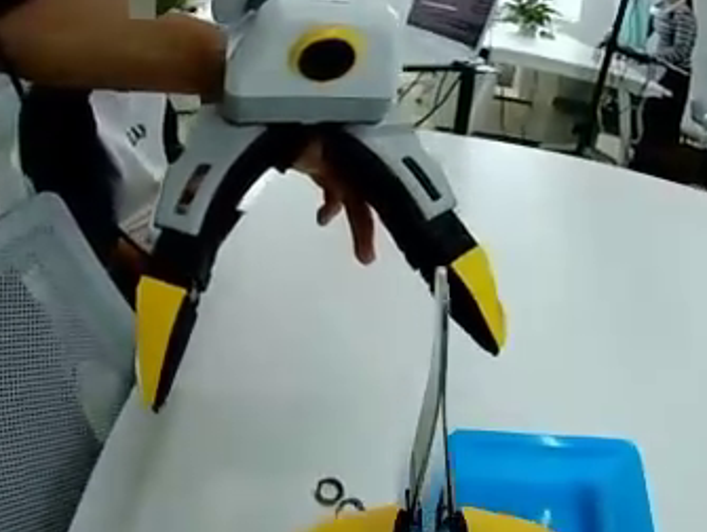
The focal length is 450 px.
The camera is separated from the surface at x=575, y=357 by 34.4 cm.
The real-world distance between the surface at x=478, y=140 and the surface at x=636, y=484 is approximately 65.0 cm.
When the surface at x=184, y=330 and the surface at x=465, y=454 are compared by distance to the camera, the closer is the surface at x=184, y=330.
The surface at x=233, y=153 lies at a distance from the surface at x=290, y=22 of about 6.2 cm.
